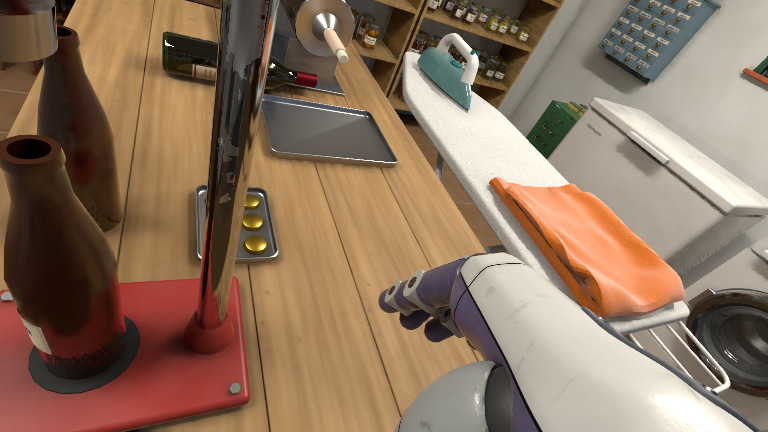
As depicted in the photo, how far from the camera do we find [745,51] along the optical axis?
2.069m

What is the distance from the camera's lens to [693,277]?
2.263 metres

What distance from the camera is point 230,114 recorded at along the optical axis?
210 mm

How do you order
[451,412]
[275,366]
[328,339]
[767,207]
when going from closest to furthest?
[451,412], [275,366], [328,339], [767,207]

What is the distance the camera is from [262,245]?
1.640 ft

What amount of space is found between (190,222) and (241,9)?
15.34 inches

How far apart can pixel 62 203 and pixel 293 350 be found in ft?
0.900

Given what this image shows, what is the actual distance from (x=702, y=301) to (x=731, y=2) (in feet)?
5.714

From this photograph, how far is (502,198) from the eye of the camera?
793mm

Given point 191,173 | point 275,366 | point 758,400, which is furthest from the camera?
point 758,400

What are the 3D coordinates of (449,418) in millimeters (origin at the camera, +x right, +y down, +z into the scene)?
(16, 49, 89)

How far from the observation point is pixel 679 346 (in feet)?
6.036

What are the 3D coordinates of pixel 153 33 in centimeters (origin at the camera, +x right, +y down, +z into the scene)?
(-50.6, -40.0, 81.5)

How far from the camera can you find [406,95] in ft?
3.485

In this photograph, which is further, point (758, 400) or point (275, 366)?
point (758, 400)

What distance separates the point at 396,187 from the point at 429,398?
643 mm

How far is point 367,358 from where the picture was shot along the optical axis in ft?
1.474

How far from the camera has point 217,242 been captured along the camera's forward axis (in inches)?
10.95

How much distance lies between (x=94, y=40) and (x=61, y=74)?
1.737ft

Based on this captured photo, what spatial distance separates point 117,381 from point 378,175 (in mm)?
520

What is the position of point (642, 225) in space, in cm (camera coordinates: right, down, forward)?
(132.5, 4.9, 190.5)

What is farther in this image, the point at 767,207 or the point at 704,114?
the point at 704,114

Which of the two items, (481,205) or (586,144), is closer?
(481,205)
